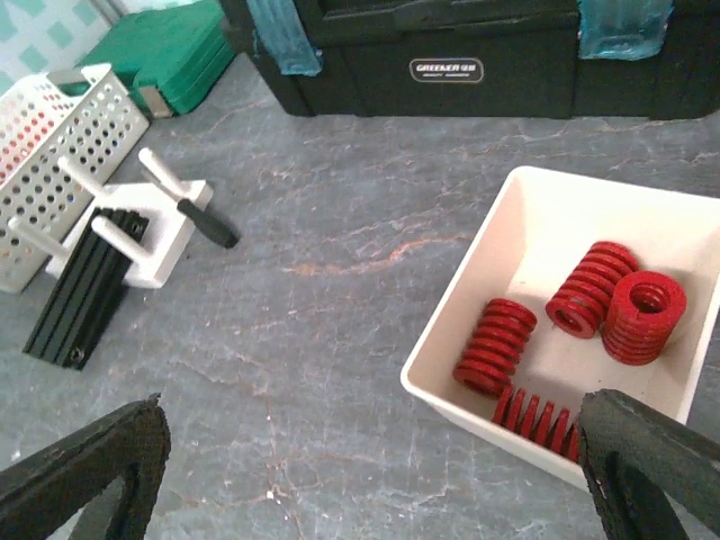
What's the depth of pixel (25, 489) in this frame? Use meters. Approximately 0.063 m.
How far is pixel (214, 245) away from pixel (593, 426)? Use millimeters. Approximately 370 mm.
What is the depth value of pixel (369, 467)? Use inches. Approximately 10.1 in.
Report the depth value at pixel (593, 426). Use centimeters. Approximately 8.8 cm.
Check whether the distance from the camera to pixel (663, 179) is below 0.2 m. No.
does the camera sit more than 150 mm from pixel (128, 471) No.
